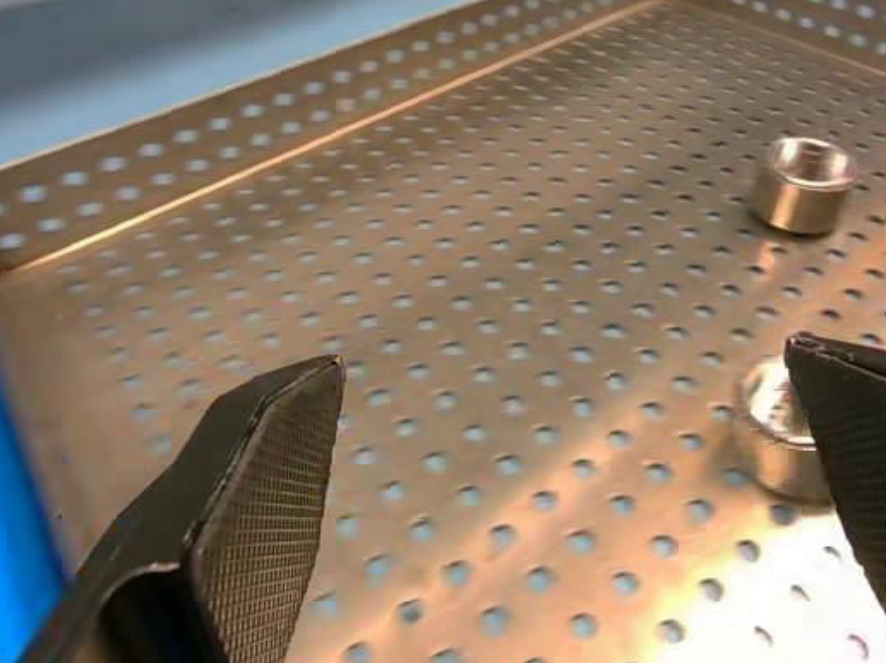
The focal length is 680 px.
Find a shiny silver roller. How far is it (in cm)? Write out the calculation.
Pixel: (806, 177)
Opposite edges: (759, 168), (845, 200)
Apparent size = sqrt((845 - 759)^2 + (200 - 168)^2) = 92 px
Real size: about 3.4 cm
Depth = focal length * real size / apparent size = 680 * 3.4 / 92 = 25.1 cm
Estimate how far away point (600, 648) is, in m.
0.161
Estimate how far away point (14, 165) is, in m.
0.248
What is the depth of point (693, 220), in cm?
27.5
